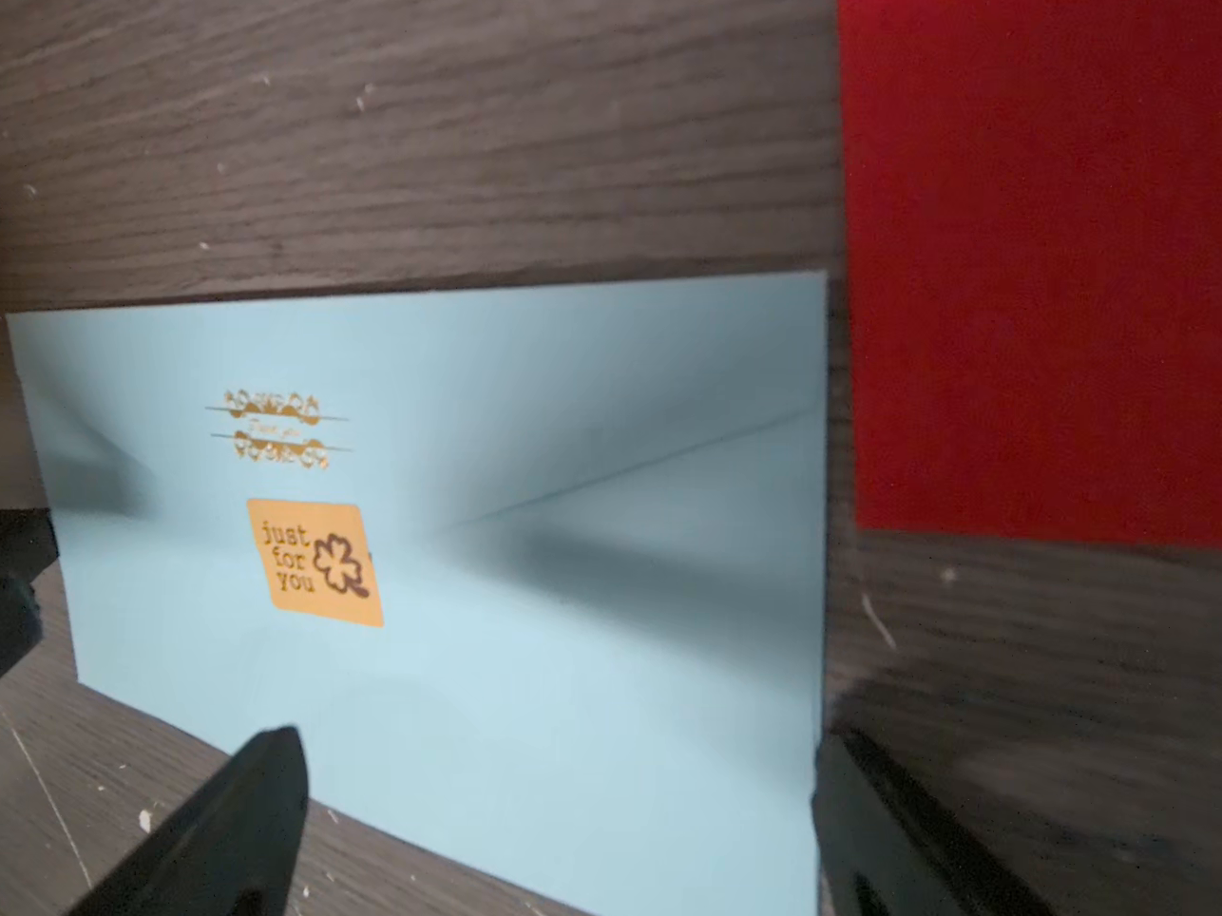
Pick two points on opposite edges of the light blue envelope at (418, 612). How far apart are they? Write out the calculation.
Physical size ≈ 11.6 cm
Endpoints: (418, 294), (418, 844)
Apparent size = 844 - 294 = 550 px
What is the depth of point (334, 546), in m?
0.138
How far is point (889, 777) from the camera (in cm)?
8.0
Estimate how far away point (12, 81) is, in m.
0.158
